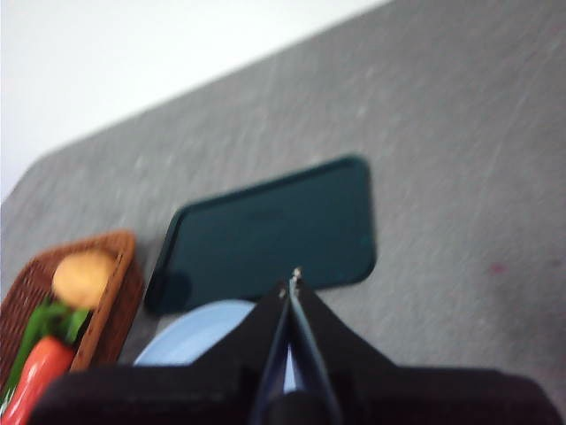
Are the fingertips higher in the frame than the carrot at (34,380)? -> Yes.
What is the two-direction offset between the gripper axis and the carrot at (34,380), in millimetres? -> In gripper coordinates, pointing the fingers straight at the carrot at (34,380) calls for a shift of 249 millimetres left and 222 millimetres down.
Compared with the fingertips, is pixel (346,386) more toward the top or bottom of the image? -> Pixel (346,386) is closer to the bottom edge than the fingertips.
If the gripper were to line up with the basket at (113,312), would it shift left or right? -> That's left.
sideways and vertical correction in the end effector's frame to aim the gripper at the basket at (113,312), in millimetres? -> To center the basket at (113,312) on the tool axis, the gripper moves 180 millimetres left and 172 millimetres down.
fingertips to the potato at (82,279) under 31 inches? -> yes
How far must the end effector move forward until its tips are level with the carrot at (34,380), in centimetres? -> Estimated 19.9 centimetres.
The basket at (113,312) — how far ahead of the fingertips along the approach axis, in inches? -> 9.5 inches from the fingertips.
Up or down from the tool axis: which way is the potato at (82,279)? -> To aim directly at the potato at (82,279), the end effector must shift, in its own frame, down.
